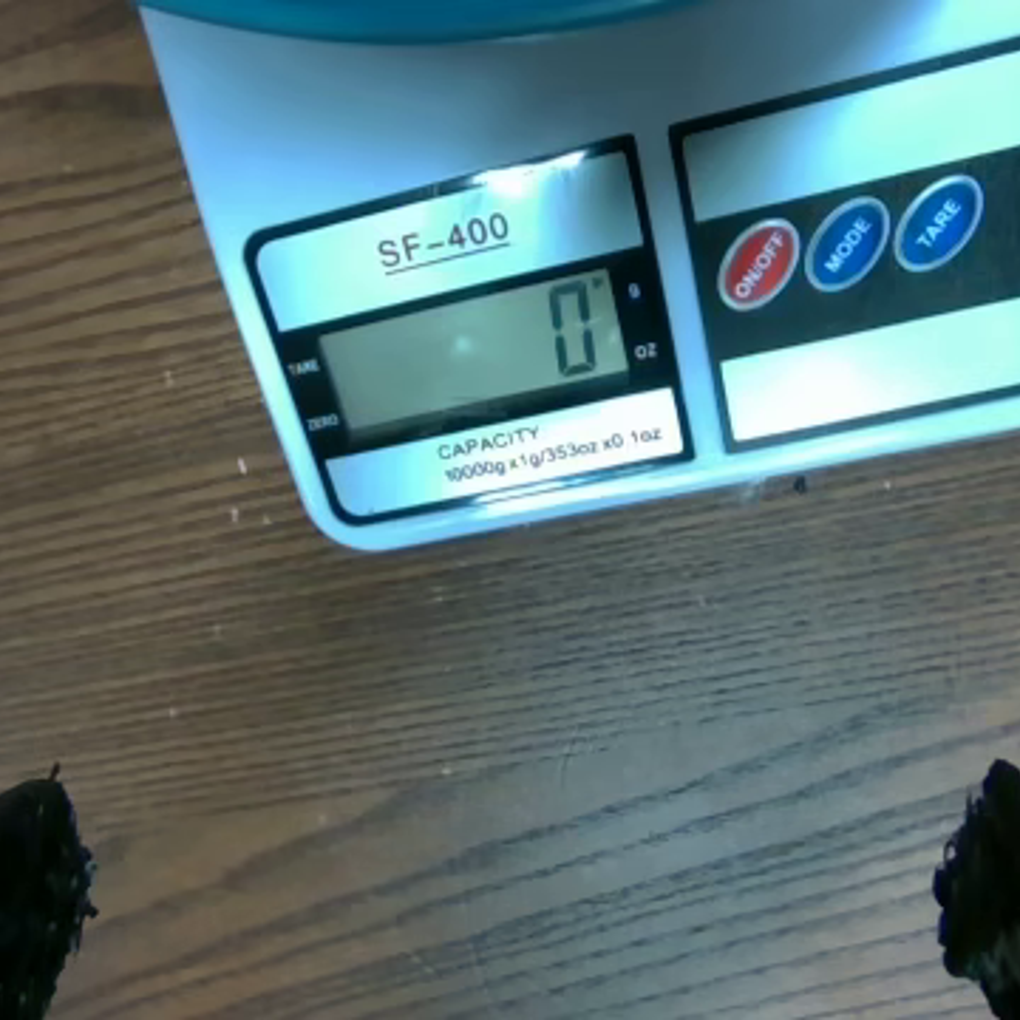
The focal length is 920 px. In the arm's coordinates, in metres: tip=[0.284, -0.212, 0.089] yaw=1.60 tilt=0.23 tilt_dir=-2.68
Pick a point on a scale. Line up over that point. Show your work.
Scale: pixel (718, 242)
Spot straight below the gripper: (576, 561)
Offset right in the image: about 0.022 m
Offset up in the image: about 0.062 m
Image right, in the arm's axes = (cos(yaw), sin(yaw)) = (cos(1.60), sin(1.60)) = (-0.029, 1.000)
Image up, in the arm's axes = (-sin(yaw), cos(yaw)) = (-1.000, -0.029)
Move = offset right * image right + offset up * image up = 0.022 * (-0.029, 1.000) + 0.062 * (-1.000, -0.029) = (-0.063, 0.020) m
Goal = tip + move = (0.284, -0.212) + (-0.063, 0.020) = (0.221, -0.192) m
Distance to move = sqrt((-0.063)^2 + 0.020^2) = 0.066 m
Lined up to begin with (within 0.02 m)? 0.066 >= 0.02, so no
